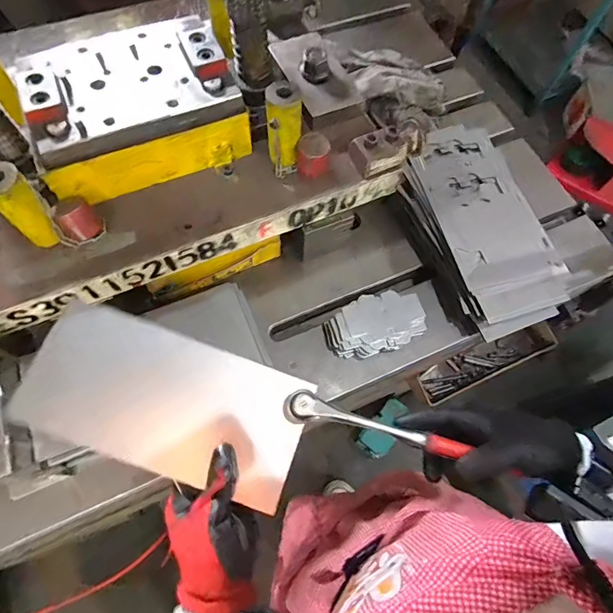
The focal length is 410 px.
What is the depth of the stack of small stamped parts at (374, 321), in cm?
55.7
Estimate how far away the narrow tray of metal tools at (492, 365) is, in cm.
83.2
